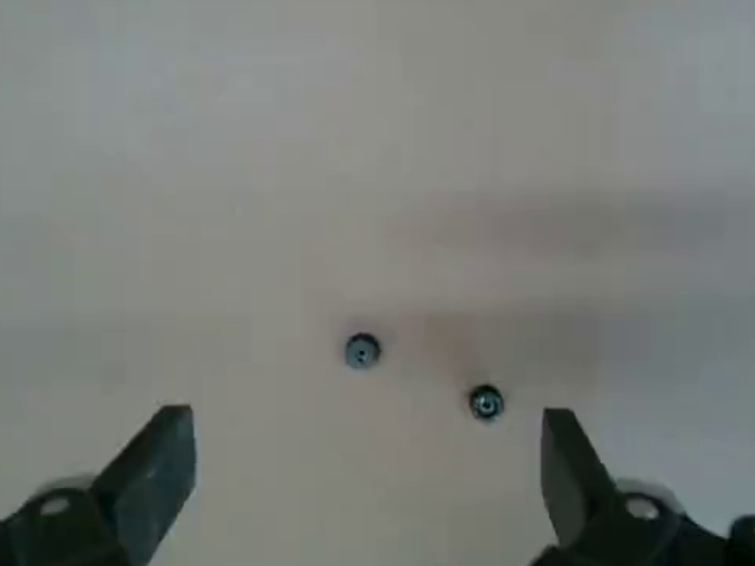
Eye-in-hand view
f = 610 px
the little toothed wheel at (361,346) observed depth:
374mm
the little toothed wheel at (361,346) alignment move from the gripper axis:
Left: 22mm, down: 54mm
